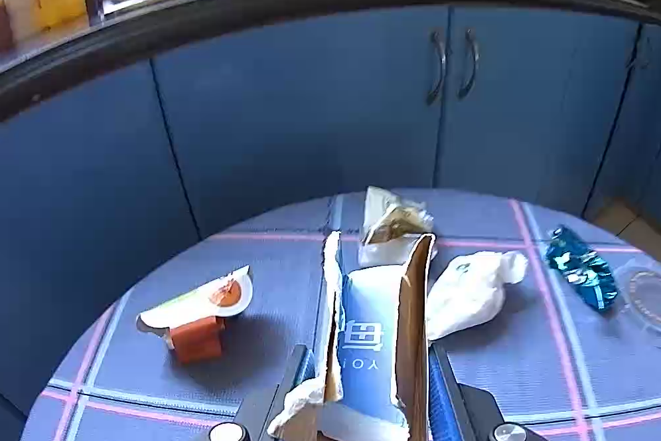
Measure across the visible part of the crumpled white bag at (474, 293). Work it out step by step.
Physical size ≈ 5.0 cm
Edge pixels: (461, 255), (485, 323)
Size in the image = √((485 - 461)² + (323 - 255)²) = 72 px
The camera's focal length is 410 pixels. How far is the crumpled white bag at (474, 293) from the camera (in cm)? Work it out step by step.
Distance from the camera = focal length · physical size / size in the image = 410 · 5.0 / 72 = 28.5 cm
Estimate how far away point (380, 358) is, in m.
0.106
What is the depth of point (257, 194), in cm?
46.9
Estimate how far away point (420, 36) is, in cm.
46.1
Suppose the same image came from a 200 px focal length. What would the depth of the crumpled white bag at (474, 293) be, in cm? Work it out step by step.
Distance from the camera = focal length · physical size / size in the image = 200 · 5.0 / 72 = 13.9 cm
